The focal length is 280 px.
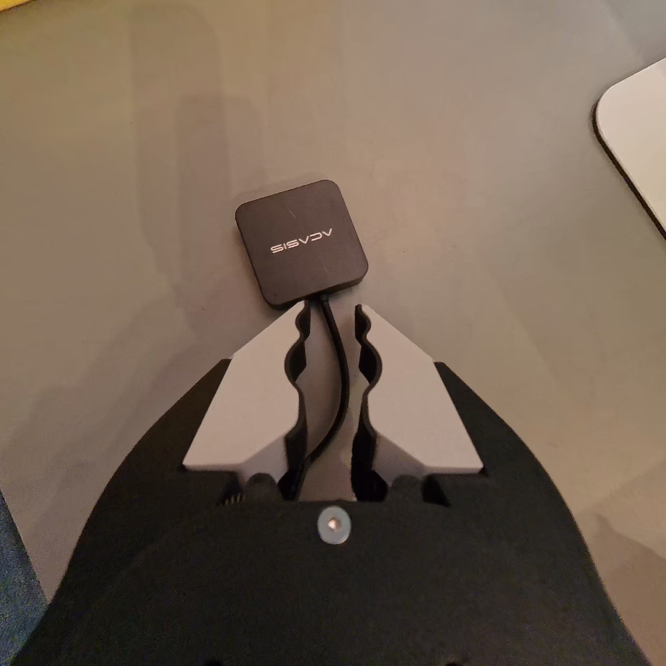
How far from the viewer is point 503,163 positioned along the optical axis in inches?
7.15

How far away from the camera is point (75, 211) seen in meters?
0.16

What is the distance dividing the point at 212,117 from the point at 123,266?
10.5 cm

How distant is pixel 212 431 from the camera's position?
0.07 metres

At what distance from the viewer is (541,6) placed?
197 mm

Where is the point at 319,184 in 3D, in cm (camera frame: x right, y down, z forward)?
(-0.8, -8.5, 15.9)

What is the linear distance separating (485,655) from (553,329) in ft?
0.60

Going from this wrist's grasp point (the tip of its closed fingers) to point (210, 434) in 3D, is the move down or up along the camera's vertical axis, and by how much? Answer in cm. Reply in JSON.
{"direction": "down", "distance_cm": 4.0}

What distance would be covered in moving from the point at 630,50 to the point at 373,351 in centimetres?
30.3

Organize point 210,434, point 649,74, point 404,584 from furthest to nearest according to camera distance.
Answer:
point 649,74
point 210,434
point 404,584

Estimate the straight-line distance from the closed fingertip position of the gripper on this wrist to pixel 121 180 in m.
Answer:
0.14

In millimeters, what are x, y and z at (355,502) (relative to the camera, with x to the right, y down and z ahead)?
(4, 32, 53)

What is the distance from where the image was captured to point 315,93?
0.18 meters

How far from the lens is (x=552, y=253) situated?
177mm

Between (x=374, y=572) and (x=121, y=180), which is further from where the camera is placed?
(x=121, y=180)

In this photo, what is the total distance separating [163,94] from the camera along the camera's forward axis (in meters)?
0.17

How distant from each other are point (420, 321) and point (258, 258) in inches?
3.90

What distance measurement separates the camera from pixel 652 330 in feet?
0.58

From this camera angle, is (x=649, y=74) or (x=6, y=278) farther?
(x=649, y=74)

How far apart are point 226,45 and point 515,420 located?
0.29m

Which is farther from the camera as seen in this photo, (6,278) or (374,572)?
(6,278)

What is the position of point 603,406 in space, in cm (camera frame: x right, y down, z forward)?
(16.3, 4.5, 16.9)

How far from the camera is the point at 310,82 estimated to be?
0.18 m

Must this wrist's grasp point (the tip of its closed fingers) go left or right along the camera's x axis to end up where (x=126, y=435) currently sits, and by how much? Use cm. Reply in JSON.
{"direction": "left", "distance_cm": 10.9}

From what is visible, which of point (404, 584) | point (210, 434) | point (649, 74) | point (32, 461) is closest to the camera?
point (404, 584)

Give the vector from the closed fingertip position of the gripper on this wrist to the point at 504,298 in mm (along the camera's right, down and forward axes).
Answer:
(105, -7, 19)

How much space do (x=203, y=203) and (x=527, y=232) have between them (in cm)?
20.1
